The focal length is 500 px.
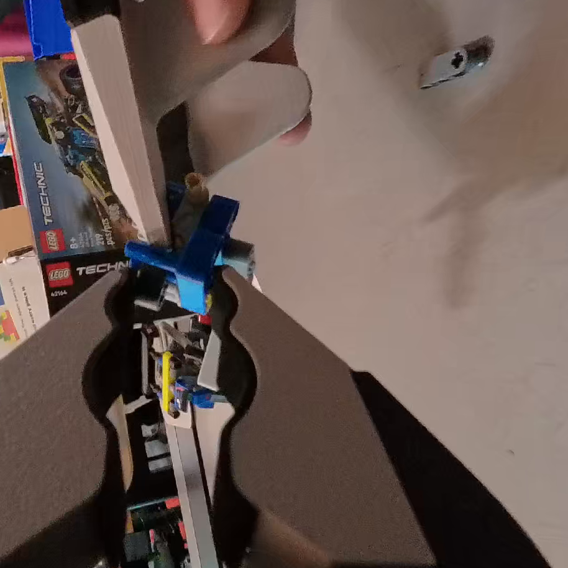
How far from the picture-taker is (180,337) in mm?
410

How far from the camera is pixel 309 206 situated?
28.5 cm

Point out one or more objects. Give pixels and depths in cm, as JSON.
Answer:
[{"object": "printed box", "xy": [63, 176], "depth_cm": 42.1}, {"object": "assembly", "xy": [196, 257], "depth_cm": 13.6}]

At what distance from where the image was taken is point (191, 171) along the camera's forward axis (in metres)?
0.18

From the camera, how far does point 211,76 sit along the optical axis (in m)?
0.14

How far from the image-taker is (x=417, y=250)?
0.22 meters

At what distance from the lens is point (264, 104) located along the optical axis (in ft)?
0.61

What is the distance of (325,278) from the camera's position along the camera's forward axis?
279 mm

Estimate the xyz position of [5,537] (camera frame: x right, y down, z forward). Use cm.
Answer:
(-3.6, 3.3, 5.6)

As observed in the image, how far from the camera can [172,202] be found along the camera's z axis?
0.15 meters
